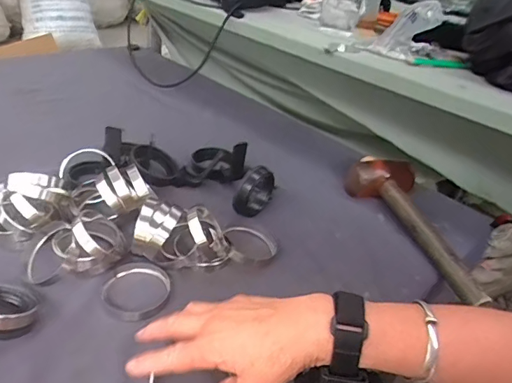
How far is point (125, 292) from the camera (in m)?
0.470
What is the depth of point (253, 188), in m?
0.598
